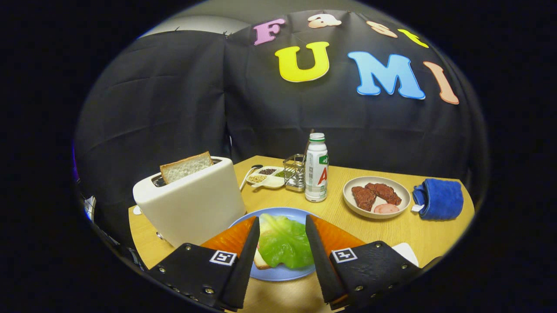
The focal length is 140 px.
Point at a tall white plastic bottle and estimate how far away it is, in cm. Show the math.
Position in the image: (316, 169)
Edge pixels: (304, 166), (327, 167)
Size in the image = √((327 − 304)² + (167 − 166)²) = 23 px
Real size ≈ 5.9 cm
Distance = focal length × real size / size in the image = 140 × 5.9 / 23 = 35.9 cm
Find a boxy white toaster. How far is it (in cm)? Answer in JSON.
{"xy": [192, 202], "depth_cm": 19.6}
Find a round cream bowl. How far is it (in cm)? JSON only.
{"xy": [376, 196], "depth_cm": 33.1}
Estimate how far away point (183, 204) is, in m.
0.182
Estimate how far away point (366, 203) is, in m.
0.310
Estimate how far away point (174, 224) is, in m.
0.161
